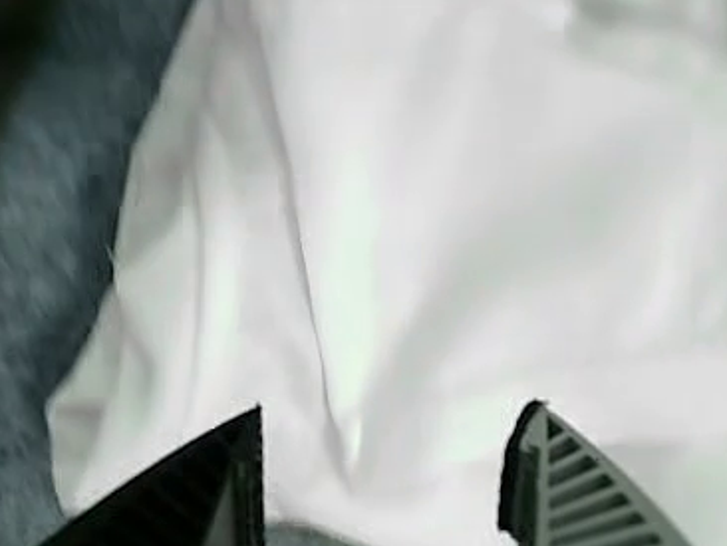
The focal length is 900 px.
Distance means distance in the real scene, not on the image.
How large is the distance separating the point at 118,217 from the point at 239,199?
0.027 meters

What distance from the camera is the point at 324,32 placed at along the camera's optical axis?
0.190 meters

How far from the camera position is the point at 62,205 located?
194 millimetres

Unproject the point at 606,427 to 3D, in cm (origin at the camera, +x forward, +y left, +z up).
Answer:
(20.9, -5.5, -3.5)

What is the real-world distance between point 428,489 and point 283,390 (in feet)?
0.134

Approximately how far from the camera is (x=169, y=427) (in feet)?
0.665

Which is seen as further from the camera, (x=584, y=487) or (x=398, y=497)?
(x=398, y=497)

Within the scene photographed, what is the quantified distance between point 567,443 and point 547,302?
86 millimetres

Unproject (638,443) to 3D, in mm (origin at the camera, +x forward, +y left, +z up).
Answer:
(211, -63, -39)

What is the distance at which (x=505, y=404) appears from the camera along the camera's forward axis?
8.05 inches

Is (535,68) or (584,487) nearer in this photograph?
(584,487)

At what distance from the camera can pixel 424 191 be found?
19.7cm

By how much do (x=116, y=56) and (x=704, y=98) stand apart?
0.124 metres

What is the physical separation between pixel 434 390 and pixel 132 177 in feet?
0.268

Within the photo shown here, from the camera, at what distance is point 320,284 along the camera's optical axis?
199 millimetres

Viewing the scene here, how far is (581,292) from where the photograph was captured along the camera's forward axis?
203mm

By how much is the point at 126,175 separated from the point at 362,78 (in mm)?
55

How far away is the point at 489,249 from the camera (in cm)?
20.0

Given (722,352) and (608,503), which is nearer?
(608,503)

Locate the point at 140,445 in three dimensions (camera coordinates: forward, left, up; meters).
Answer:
(0.204, 0.051, -0.040)

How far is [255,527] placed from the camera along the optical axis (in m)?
0.123
